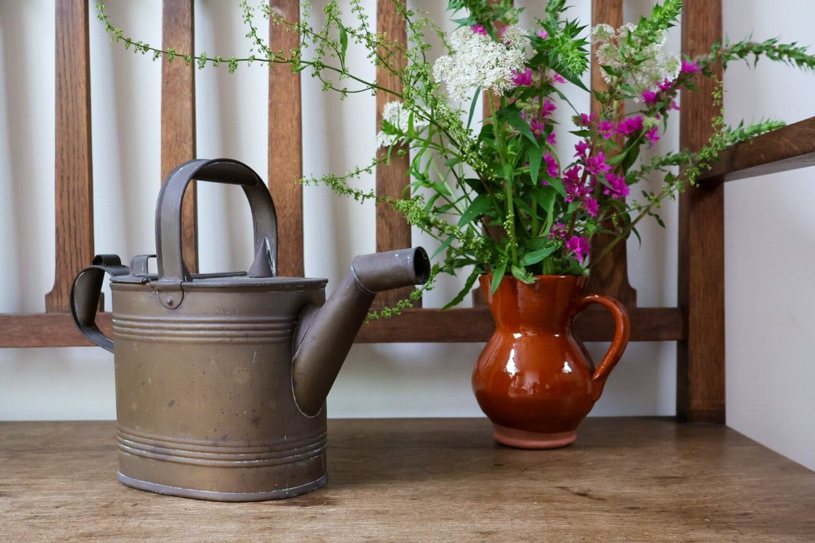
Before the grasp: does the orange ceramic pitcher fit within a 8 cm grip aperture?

no

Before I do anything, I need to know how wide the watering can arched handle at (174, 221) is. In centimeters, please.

about 13.2 cm

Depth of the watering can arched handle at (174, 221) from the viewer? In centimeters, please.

about 106.7 cm

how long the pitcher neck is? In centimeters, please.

about 10.5 cm

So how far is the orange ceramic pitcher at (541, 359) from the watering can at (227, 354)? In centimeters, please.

about 35.5 cm

